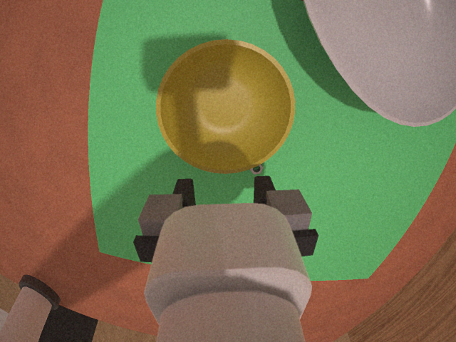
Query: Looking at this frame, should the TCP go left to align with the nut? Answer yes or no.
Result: No.
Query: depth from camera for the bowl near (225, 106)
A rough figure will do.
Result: About 6 inches.
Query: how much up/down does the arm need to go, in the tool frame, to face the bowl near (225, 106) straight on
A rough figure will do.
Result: 2 inches up.
